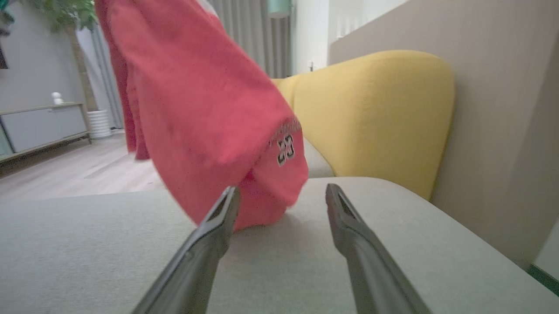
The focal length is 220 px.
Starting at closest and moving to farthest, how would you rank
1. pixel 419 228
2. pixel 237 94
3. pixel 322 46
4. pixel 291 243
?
pixel 237 94 < pixel 291 243 < pixel 419 228 < pixel 322 46

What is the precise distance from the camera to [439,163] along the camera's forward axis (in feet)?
2.250

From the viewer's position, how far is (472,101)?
57.6cm

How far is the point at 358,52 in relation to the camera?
4.078 feet

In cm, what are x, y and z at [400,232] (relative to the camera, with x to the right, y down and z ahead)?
(18.4, 8.8, 32.5)

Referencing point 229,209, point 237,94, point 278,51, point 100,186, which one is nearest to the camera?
point 229,209

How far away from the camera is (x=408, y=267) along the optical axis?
26.2 cm

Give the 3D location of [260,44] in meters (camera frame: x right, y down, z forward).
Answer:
(-0.299, -2.022, 3.319)

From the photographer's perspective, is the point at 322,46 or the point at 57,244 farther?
the point at 322,46

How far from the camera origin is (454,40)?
618 mm

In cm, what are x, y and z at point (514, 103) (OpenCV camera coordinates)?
(55.1, -16.7, 47.7)

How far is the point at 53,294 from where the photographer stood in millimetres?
225

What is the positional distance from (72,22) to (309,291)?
3.847m

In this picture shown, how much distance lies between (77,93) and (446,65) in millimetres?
3898

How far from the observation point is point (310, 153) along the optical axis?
2.681ft

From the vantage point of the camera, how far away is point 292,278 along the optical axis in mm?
249

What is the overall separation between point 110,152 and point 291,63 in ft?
9.030

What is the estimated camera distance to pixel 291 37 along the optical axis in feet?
10.902

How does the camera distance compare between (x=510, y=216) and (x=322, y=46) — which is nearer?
(x=510, y=216)

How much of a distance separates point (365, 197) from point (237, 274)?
0.292 metres

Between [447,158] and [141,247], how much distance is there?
82.5cm

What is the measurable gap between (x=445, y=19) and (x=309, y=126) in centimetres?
64.4

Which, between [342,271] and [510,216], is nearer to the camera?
[342,271]
